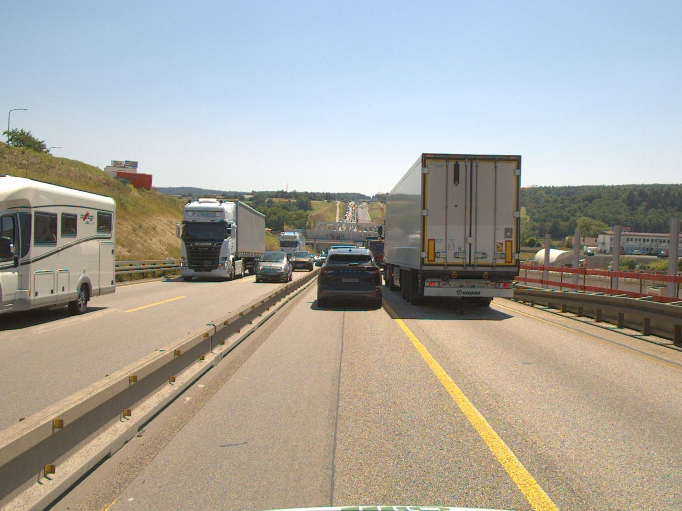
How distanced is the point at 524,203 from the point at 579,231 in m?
17.1

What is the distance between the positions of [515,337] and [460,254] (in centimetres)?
500

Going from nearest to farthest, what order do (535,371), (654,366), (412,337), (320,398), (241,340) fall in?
(320,398) → (535,371) → (654,366) → (241,340) → (412,337)

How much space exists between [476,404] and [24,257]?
9176 millimetres

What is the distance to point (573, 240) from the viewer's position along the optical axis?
33.2m

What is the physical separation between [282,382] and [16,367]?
136 inches

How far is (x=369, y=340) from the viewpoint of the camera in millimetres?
11995

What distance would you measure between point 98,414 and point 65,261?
10.6 metres

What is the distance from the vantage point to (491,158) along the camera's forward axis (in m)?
17.5

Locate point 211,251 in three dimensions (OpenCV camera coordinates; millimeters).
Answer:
(-6537, -193, 34837)

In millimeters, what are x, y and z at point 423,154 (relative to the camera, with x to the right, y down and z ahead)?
(2126, -2477, 17571)

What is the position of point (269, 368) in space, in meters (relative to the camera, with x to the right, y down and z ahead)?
(-0.92, 1.40, 8.98)

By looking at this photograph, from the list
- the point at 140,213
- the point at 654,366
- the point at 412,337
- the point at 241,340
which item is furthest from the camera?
the point at 140,213

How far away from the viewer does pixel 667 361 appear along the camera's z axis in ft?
32.6

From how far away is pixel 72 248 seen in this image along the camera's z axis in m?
15.1

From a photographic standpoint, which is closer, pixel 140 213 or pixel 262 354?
pixel 262 354

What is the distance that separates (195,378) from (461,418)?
3.12 meters

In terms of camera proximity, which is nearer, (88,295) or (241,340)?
(241,340)

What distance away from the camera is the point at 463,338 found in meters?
12.4

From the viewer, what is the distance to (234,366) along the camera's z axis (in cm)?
910

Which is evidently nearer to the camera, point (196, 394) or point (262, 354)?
point (196, 394)

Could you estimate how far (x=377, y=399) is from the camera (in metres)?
7.18

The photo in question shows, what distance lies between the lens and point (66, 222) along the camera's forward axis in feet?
48.9
